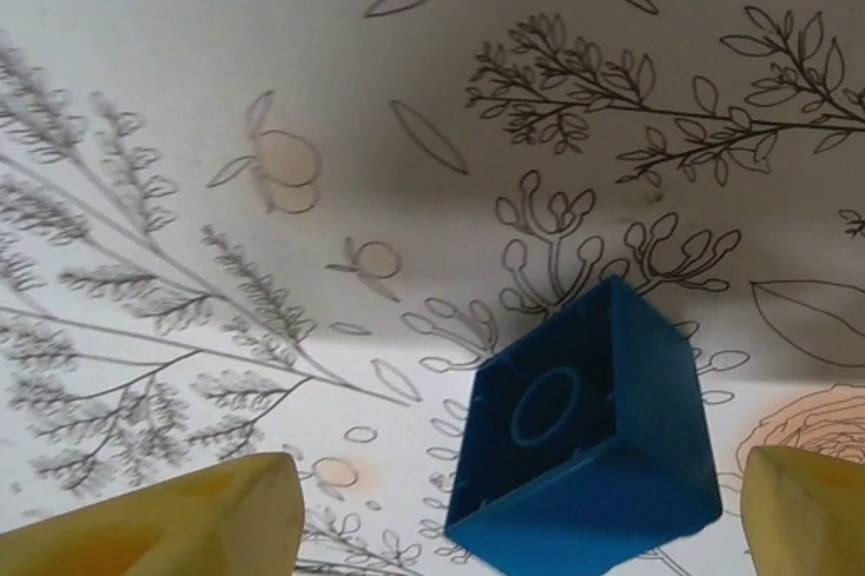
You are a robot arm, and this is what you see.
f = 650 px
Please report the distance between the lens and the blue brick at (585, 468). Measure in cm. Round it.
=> 8 centimeters
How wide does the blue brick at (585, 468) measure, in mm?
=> 38 millimeters
